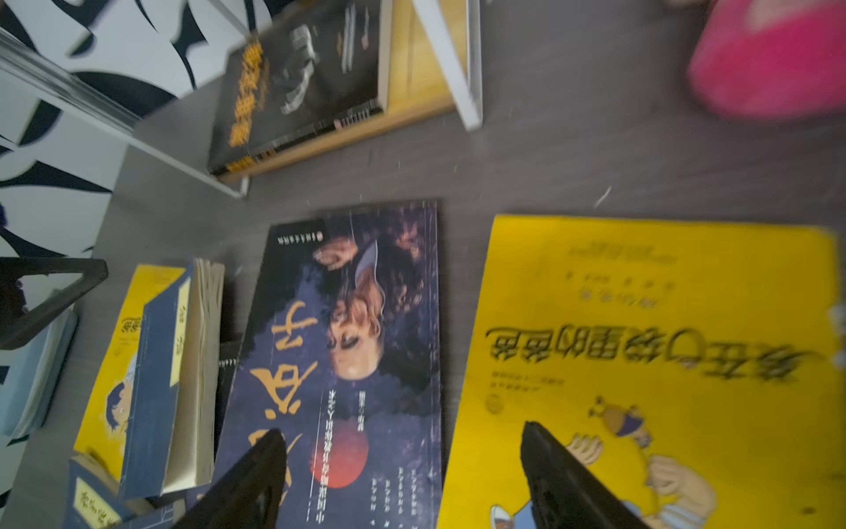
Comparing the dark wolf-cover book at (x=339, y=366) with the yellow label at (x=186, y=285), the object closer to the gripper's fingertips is the dark wolf-cover book.
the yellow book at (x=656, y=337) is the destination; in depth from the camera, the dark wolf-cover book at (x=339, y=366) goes closer
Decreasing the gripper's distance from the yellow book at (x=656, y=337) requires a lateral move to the right.
